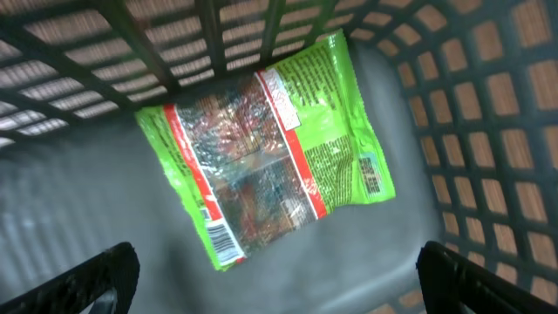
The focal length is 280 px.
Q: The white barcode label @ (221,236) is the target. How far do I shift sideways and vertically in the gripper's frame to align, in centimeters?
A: Move 4.4 cm left and 7.8 cm down.
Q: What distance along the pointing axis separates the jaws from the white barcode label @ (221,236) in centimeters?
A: That'd be 9.8 cm.
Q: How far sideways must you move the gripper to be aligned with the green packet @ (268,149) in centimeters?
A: Best guess: 0.9 cm left.
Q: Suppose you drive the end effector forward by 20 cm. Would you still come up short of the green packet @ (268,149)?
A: no
